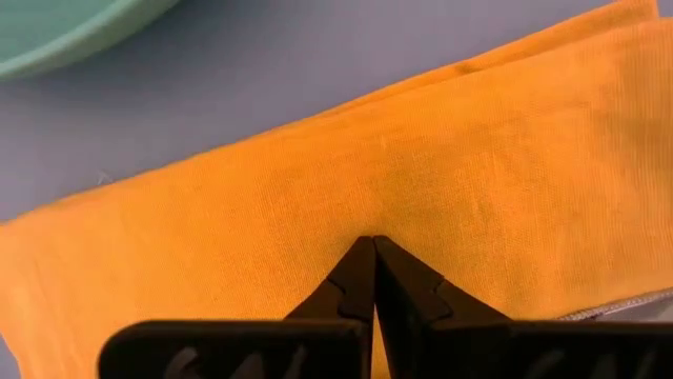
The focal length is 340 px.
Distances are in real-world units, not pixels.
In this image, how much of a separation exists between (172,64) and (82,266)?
0.076 m

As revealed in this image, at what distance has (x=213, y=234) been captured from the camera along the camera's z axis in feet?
0.372

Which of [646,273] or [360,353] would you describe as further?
[646,273]

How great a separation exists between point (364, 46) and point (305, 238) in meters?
0.064

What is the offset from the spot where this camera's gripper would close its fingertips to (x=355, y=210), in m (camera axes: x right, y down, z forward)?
(-0.005, -0.012, 0.001)

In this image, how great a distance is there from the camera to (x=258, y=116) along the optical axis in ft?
0.371

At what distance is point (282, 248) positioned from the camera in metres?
0.113

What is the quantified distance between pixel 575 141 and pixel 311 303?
0.097 meters

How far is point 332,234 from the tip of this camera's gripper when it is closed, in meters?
0.013

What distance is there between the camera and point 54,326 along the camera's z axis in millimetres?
119

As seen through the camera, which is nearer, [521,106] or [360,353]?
[360,353]

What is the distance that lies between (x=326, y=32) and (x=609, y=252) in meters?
0.114

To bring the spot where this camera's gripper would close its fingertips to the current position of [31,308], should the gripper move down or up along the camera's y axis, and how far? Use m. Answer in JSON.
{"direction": "down", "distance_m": 0.023}

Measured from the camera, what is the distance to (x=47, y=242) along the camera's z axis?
0.383 feet

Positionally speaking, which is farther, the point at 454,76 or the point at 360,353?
the point at 454,76

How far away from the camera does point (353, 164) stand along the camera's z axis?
0.355 ft

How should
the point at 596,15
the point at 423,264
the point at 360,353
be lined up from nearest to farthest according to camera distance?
1. the point at 360,353
2. the point at 423,264
3. the point at 596,15

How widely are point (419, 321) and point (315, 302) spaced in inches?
0.76

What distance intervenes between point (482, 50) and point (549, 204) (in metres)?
0.053

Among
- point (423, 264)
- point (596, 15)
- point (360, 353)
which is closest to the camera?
point (360, 353)

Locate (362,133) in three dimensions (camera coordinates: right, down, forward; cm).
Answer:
(0.8, -1.8, 10.7)

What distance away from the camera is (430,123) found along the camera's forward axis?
10.6 cm

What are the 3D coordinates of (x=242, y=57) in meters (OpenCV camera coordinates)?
(-0.031, -0.044, 0.111)

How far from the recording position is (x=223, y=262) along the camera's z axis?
11.4cm

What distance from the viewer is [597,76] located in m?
0.103

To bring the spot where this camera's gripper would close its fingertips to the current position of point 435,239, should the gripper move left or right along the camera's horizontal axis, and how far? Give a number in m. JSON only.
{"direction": "right", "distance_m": 0.021}

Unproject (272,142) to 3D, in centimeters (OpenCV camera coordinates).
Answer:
(-2.1, -1.6, 11.0)
